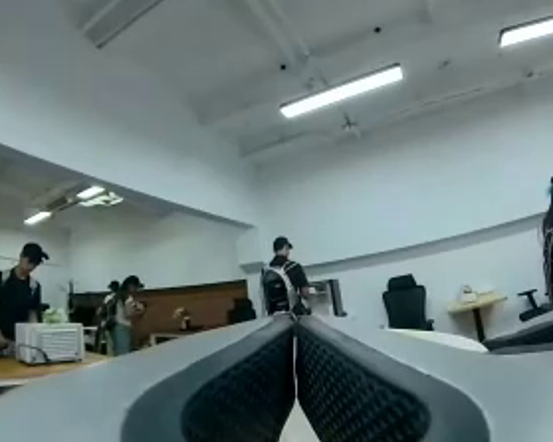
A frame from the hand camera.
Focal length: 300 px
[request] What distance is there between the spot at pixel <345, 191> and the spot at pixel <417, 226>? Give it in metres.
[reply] My estimate is 0.963 metres.
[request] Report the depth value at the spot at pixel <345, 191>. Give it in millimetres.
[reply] I'd say 3660 millimetres.
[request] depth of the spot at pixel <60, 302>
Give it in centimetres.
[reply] Roughly 499.7 centimetres from the viewpoint.
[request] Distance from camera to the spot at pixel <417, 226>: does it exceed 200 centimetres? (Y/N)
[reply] Y
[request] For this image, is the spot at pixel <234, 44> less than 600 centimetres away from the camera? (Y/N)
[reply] Y
